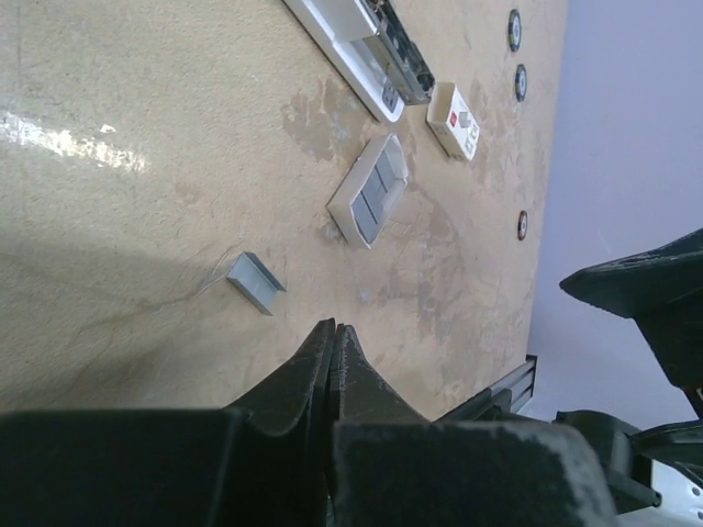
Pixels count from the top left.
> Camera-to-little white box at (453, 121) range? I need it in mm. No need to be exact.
287 millimeters
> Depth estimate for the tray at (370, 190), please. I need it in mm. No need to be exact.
221 millimeters
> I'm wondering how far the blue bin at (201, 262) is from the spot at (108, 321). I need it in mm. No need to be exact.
can't see any blue bin
